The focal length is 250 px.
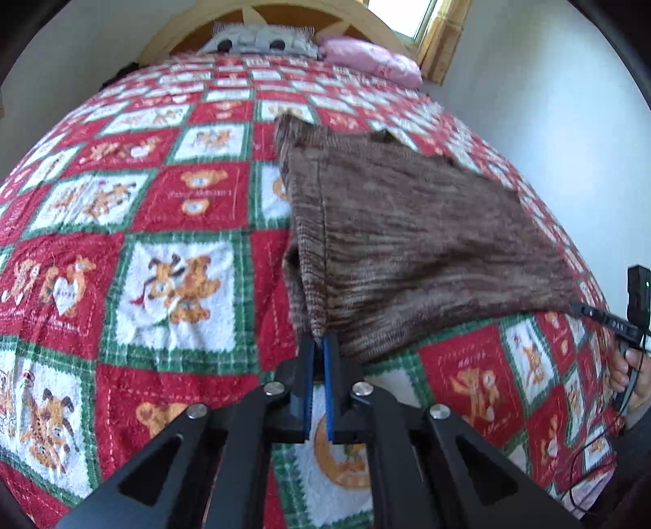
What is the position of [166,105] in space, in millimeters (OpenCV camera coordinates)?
(-248, -282, 278)

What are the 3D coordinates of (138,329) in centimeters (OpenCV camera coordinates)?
(-9.7, 2.8, 10.8)

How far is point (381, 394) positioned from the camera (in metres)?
0.07

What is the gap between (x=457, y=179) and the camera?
283 millimetres

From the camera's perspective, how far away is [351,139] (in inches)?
10.08

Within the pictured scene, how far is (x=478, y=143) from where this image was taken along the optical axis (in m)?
0.66

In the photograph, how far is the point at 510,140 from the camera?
124.6cm

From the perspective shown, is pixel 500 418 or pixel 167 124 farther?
pixel 167 124

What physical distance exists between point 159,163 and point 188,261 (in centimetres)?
13.8

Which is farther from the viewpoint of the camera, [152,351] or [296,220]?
[296,220]

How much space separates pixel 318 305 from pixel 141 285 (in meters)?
0.11

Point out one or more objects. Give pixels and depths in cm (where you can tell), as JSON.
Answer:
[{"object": "brown knitted garment", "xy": [407, 243], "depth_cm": 17.6}, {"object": "curtained window", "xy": [431, 29]}]

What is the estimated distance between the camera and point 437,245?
0.18 m

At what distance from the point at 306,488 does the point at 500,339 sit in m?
0.18

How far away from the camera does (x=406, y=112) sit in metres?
0.54

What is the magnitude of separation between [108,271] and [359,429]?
0.17 m

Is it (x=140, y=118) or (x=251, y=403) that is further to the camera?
(x=140, y=118)

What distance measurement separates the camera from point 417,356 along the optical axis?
13.8 cm
